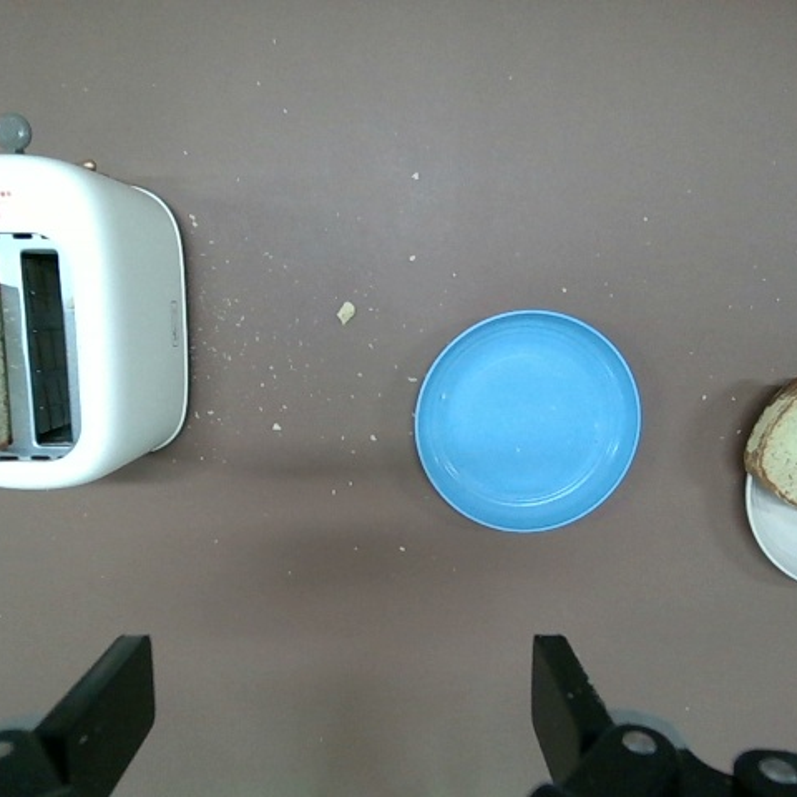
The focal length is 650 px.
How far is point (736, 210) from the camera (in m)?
0.558
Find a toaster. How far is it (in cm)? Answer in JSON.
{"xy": [78, 248], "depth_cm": 41.0}
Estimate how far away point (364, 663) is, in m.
0.624
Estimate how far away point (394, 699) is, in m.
0.630
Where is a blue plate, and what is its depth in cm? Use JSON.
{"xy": [530, 414], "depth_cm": 58.1}
